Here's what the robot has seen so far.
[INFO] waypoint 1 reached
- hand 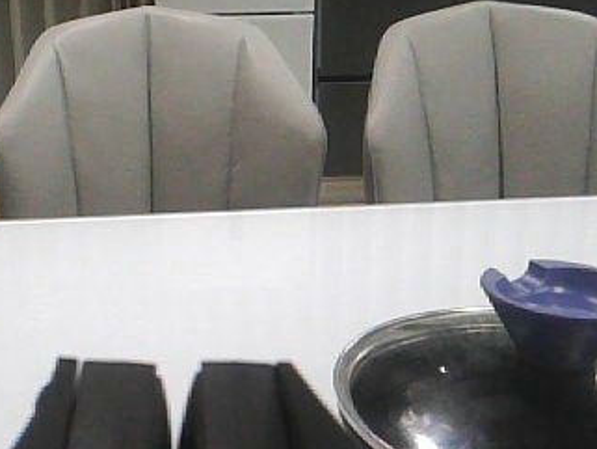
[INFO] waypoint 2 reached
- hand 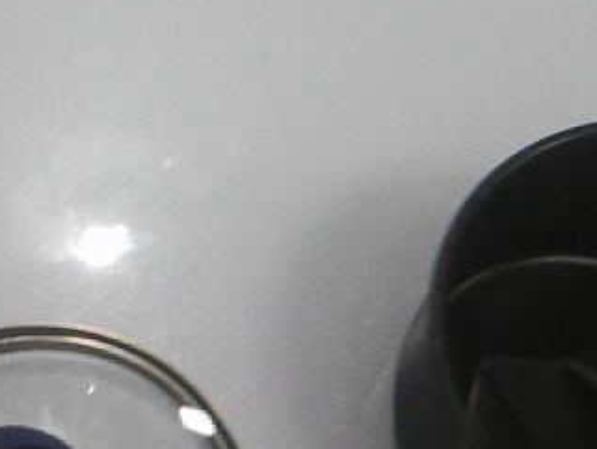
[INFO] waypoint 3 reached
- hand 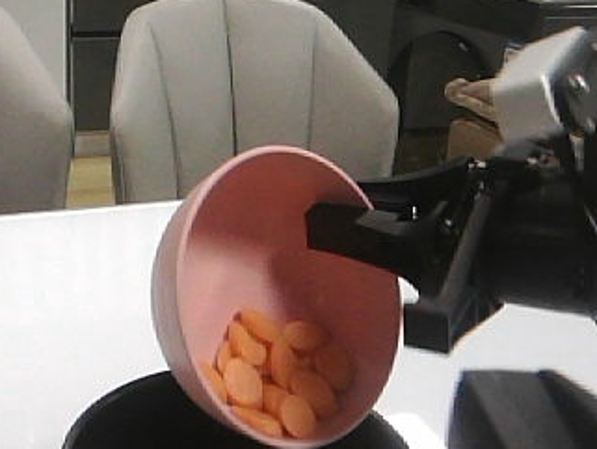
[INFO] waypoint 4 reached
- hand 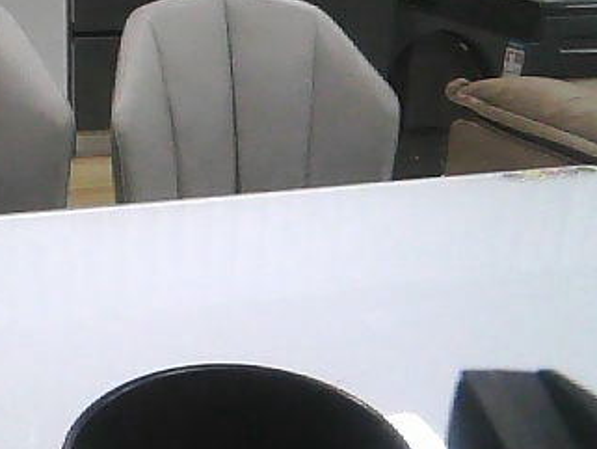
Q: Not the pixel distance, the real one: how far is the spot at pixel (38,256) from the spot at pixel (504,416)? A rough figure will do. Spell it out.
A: Seventy-eight centimetres.
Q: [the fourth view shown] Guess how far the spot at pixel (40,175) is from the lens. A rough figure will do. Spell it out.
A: One hundred thirty centimetres.
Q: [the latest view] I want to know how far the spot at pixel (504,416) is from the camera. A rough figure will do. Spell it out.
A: Ten centimetres.
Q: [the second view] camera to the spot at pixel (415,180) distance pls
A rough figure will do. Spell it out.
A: Forty-two centimetres.
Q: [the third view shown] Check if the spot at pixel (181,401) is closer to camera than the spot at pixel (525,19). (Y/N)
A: Y.
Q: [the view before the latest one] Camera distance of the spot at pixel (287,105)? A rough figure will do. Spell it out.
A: One hundred forty-nine centimetres.
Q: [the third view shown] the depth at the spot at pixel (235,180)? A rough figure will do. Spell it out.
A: Forty-one centimetres.
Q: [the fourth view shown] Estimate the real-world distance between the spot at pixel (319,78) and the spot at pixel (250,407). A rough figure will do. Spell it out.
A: One hundred four centimetres.
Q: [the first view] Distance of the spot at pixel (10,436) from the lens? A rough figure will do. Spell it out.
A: Fifty centimetres.
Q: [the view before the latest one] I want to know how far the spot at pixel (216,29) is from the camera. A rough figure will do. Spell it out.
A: One hundred forty-six centimetres.
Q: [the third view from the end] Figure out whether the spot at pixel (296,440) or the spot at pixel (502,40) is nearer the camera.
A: The spot at pixel (296,440).
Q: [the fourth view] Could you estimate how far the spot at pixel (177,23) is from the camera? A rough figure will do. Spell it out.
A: One hundred forty-two centimetres.
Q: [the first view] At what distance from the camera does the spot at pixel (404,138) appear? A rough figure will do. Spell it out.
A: One hundred thirty-two centimetres.
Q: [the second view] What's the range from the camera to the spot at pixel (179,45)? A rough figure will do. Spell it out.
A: Forty-four centimetres.
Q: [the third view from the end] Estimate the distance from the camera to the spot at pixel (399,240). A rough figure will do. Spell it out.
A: Forty centimetres.
